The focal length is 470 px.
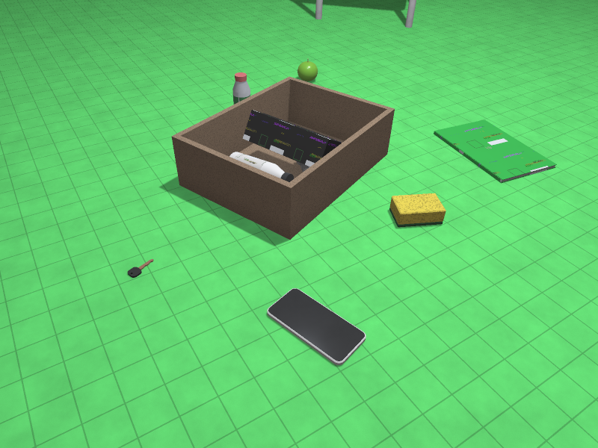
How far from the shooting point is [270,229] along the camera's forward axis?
920 millimetres

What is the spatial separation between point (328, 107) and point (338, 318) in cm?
61.3

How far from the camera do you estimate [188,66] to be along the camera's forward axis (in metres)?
1.562

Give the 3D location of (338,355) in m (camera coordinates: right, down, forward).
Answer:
(0.058, 0.193, 0.690)

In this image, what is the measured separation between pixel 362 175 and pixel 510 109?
23.58 inches

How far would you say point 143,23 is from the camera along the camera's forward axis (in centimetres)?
190.8

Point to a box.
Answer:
(288, 138)

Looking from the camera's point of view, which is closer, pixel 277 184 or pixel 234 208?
pixel 277 184

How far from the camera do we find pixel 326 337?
2.348 feet

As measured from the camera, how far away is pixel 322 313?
75.2cm

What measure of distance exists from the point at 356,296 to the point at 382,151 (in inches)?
17.79

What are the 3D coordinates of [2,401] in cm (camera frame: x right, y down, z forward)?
(-39.6, 23.7, 63.1)

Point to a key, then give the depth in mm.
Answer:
[137,270], 822 mm

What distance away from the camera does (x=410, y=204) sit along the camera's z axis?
93.9 centimetres

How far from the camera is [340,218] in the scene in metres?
0.955

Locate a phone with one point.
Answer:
(317,325)

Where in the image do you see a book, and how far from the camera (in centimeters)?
(494, 151), 116.1 centimeters

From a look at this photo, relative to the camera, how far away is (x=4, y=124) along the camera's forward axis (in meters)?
1.226

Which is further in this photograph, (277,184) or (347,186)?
(347,186)

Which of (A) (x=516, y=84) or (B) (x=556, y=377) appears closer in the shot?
(B) (x=556, y=377)

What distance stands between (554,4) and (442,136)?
1.633 metres
